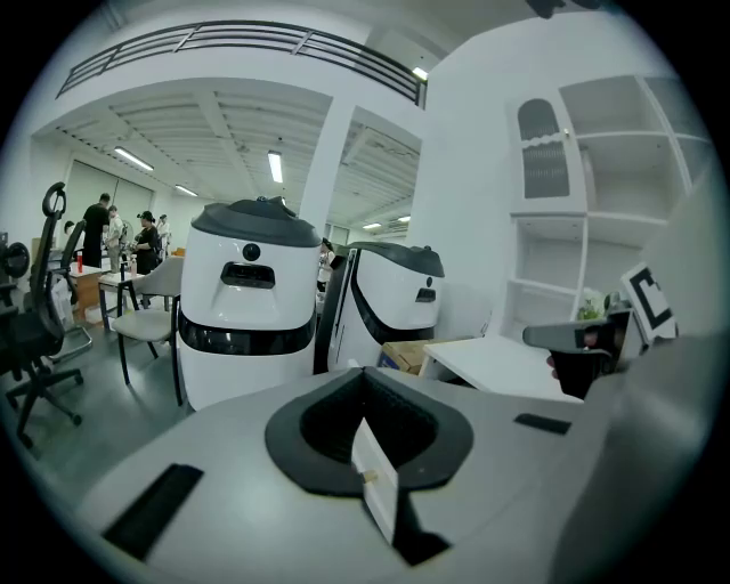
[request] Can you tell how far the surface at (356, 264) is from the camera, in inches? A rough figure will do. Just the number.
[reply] 35
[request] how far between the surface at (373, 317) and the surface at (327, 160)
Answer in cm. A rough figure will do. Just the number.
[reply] 123
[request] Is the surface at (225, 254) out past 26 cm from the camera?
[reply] yes
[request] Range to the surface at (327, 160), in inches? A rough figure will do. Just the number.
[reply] 45
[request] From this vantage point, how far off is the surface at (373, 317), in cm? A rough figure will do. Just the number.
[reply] 79
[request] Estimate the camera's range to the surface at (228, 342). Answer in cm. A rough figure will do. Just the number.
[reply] 47
